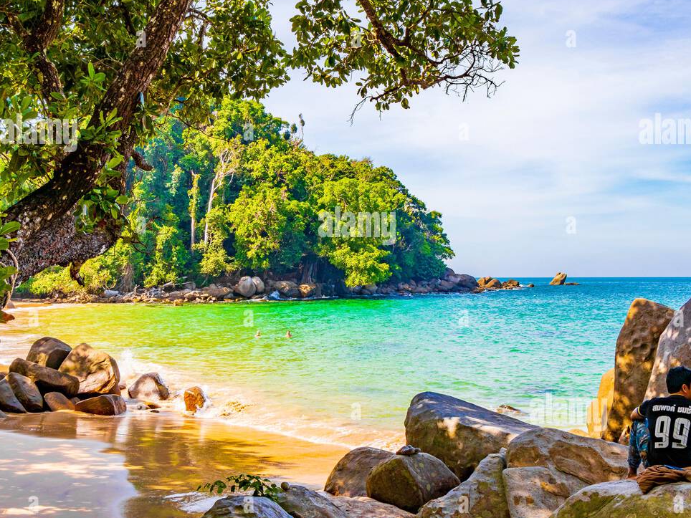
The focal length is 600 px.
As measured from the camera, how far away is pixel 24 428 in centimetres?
1126

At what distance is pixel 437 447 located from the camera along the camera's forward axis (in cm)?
861

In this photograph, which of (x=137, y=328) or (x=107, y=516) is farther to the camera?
(x=137, y=328)

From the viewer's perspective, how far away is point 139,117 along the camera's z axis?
4.43m

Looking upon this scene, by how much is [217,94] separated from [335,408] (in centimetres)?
1061

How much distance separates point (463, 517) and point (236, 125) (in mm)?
61275

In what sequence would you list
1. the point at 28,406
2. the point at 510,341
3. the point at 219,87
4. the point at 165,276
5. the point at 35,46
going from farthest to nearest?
the point at 165,276 → the point at 510,341 → the point at 28,406 → the point at 219,87 → the point at 35,46

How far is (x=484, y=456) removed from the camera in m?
8.26

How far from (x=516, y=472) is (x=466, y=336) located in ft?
101

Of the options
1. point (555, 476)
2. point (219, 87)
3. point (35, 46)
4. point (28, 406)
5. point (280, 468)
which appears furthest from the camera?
point (28, 406)

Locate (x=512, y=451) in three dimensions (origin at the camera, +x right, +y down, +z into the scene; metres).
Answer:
(1.93, 2.22, 6.92)

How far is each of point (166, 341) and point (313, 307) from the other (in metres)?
26.8

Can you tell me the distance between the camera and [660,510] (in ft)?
12.4

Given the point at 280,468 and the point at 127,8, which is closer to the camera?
the point at 127,8

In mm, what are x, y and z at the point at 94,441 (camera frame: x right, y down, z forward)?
(-4394, 3202, 10623)

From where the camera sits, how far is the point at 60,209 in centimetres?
410

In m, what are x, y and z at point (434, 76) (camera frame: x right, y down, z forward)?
(1.02, -2.09, 6.86)

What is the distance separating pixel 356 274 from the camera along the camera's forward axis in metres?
64.9

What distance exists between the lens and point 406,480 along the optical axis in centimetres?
723

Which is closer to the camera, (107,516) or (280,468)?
(107,516)

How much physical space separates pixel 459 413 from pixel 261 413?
7567 millimetres

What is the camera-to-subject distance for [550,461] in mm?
6635

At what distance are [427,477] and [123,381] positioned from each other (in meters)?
13.4
